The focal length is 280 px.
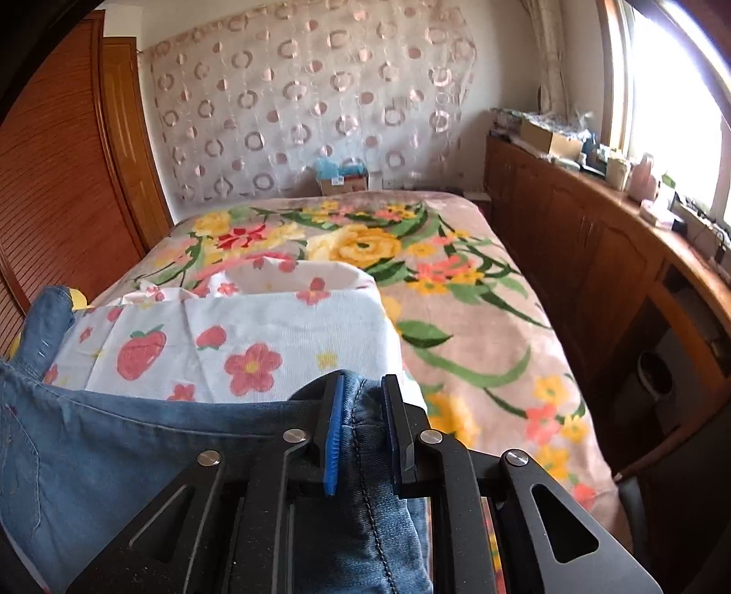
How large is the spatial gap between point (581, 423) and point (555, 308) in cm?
96.1

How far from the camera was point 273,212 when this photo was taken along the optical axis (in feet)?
3.931

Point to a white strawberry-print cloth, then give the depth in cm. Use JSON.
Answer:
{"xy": [238, 338], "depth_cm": 24.5}

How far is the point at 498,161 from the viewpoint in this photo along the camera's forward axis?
156.5 cm

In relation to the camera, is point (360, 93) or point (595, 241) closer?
point (595, 241)

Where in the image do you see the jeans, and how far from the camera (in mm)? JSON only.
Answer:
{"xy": [137, 447], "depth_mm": 124}

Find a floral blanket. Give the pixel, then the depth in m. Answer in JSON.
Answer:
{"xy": [457, 296], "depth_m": 0.689}

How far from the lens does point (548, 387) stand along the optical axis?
473 mm

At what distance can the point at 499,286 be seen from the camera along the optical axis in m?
0.711

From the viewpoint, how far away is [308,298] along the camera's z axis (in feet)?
0.901

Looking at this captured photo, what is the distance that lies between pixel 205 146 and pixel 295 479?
235.7cm

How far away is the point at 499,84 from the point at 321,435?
2.312 m

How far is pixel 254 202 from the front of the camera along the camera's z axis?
1.326m

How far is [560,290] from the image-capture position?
1.126m

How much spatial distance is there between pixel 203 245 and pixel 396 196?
0.878m

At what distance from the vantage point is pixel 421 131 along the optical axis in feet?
5.435

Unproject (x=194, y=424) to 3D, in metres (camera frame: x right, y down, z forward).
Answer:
(-0.093, 0.061, 0.133)

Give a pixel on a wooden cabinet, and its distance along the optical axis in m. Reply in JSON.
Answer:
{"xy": [594, 255], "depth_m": 0.868}

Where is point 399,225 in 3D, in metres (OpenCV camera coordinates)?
(0.134, -0.326, 1.019)

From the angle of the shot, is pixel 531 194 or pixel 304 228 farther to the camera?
pixel 531 194

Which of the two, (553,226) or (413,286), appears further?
(553,226)
